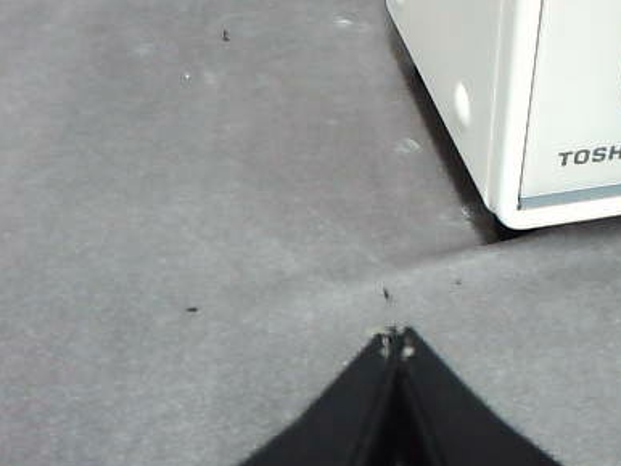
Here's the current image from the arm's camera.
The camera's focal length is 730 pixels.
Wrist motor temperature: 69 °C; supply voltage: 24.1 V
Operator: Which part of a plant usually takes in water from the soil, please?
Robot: The roots
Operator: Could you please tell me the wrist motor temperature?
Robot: The wrist motor temperature is 69 °C.
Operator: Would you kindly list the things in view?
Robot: Boxy Toshiba appliance, gripper tips, speckled grey surface
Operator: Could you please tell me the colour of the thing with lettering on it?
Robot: White
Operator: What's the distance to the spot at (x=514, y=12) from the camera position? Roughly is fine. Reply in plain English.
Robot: It's roughly 21 cm from the lens.
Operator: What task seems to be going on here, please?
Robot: Unclear; nothing is being held
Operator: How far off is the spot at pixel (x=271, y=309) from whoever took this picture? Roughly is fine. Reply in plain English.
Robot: Roughly 28 cm.
